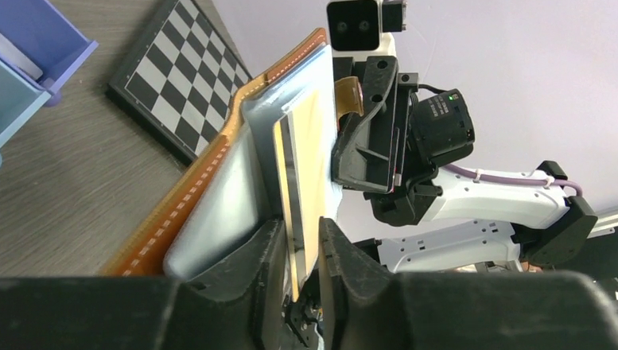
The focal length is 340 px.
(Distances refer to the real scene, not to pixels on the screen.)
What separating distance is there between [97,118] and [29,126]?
6.7 centimetres

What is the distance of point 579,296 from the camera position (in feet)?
0.108

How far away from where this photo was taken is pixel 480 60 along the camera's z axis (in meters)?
0.688

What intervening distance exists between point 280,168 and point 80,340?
9.8cm

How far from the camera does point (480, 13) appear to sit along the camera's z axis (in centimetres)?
65.7

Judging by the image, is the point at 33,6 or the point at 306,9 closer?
the point at 33,6

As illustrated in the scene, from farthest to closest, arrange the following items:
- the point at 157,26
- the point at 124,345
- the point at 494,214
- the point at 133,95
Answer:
the point at 157,26 → the point at 494,214 → the point at 133,95 → the point at 124,345

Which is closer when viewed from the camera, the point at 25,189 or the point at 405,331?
the point at 405,331

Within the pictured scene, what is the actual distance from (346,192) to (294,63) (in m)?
0.733

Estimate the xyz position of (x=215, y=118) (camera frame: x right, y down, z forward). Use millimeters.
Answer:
(-136, -82, 497)

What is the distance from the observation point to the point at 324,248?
103mm

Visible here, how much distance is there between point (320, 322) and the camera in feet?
1.947

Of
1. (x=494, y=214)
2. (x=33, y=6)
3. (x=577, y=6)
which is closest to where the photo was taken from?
(x=33, y=6)

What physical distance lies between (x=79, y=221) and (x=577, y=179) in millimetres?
914

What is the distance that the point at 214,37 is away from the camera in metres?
0.594

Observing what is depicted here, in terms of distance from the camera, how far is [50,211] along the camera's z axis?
263mm

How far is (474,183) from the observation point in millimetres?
402

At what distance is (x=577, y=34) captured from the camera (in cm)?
64.6

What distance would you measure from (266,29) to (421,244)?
0.529m

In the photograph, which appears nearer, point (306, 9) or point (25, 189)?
point (25, 189)

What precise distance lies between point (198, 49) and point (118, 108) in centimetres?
20.5

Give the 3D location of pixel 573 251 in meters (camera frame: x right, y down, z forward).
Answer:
(0.355, 0.103, 0.457)

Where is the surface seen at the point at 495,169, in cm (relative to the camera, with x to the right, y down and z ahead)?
(41.7, -1.3, 76.9)
